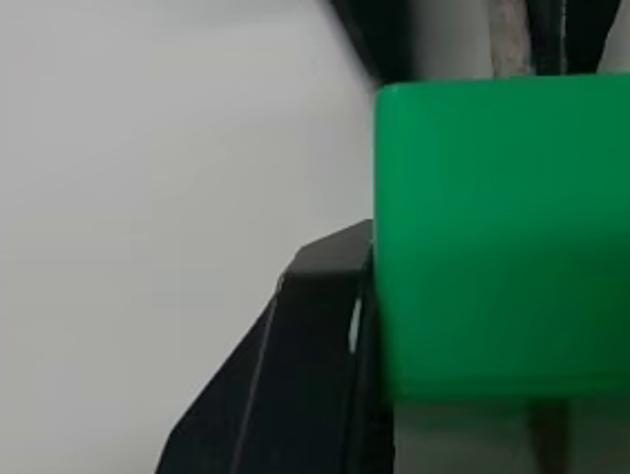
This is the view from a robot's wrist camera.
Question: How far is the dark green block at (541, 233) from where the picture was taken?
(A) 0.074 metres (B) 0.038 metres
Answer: A

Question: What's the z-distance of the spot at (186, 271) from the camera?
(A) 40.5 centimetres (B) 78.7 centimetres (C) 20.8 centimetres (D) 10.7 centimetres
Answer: D

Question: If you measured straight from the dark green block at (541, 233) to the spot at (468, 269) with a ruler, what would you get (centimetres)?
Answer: 0.7 centimetres.

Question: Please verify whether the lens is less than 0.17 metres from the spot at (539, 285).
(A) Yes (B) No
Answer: A

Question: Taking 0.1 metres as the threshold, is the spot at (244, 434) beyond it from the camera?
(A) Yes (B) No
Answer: B

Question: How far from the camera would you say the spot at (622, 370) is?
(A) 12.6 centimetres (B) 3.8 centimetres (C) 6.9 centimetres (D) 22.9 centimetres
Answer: C

